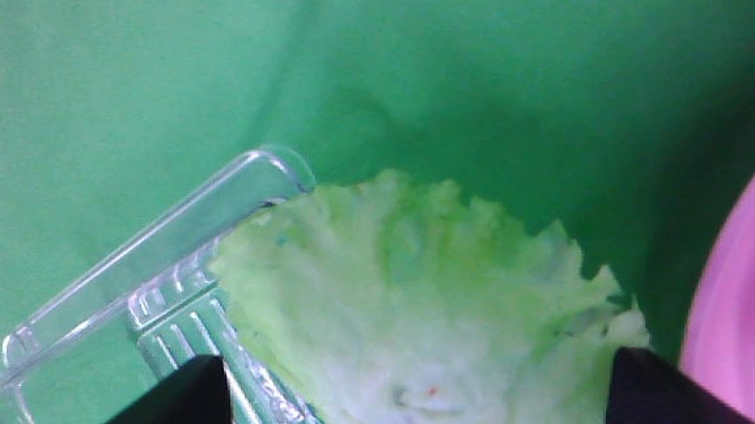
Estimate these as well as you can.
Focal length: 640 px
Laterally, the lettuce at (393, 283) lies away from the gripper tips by 0.4 cm to the left.
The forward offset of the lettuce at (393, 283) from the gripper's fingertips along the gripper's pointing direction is 1.6 cm.
